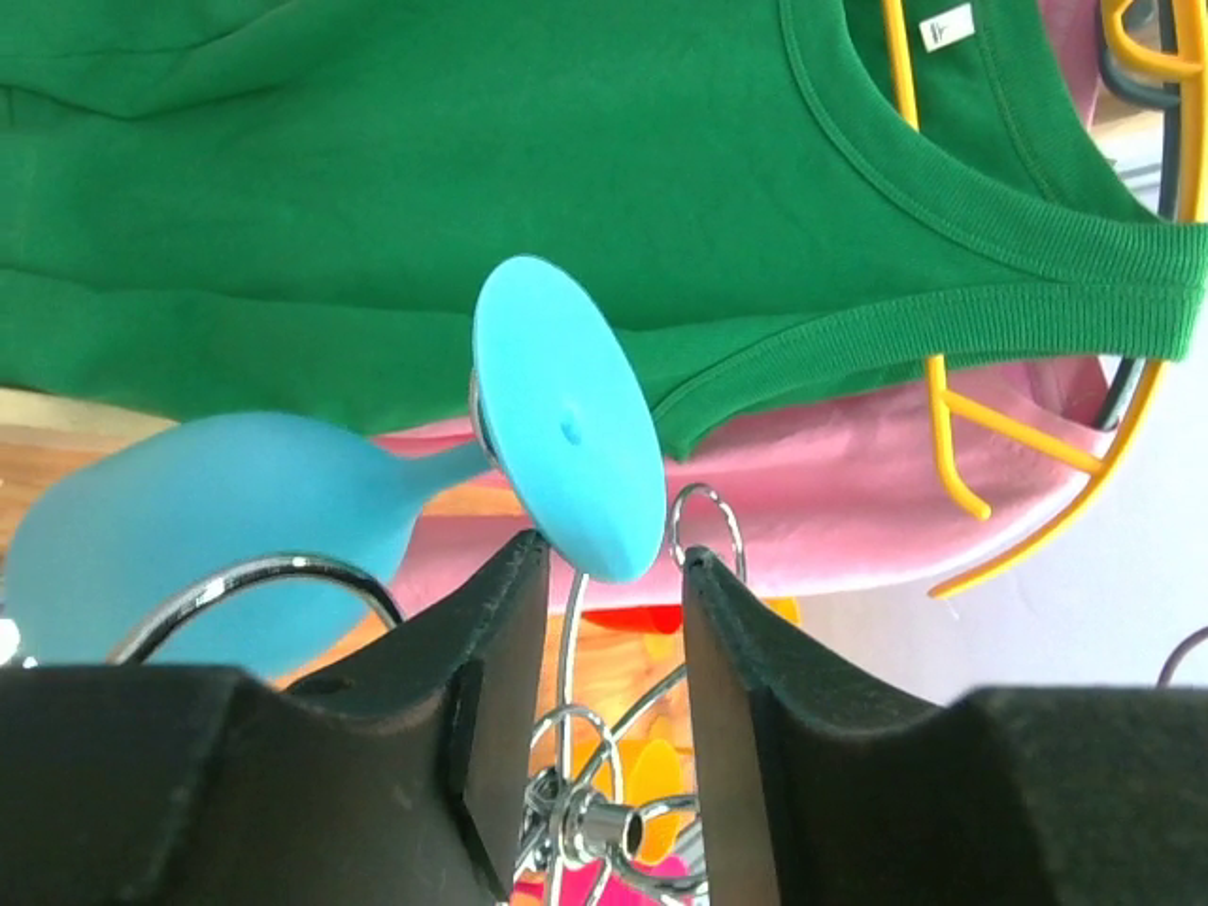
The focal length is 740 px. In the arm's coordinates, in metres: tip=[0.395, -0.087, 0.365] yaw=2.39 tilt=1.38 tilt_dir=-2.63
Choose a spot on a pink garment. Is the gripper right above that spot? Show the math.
Pink garment: at (833, 489)
Spot straight below the gripper: (611, 551)
Gap right in the image: about 0.181 m
Gap up in the image: about 0.063 m
Image right, in the arm's axes = (cos(yaw), sin(yaw)) = (cos(2.39), sin(2.39)) = (-0.731, 0.683)
Image up, in the arm's axes = (-sin(yaw), cos(yaw)) = (-0.683, -0.731)
Move = gap right * image right + gap up * image up = 0.181 * (-0.731, 0.683) + 0.063 * (-0.683, -0.731) = (-0.175, 0.078) m
Goal = tip + move = (0.395, -0.087) + (-0.175, 0.078) = (0.220, -0.009) m
Distance to move = sqrt((-0.175)^2 + 0.078^2) = 0.192 m
Lined up (within 0.02 m)? 0.192 >= 0.02, so no
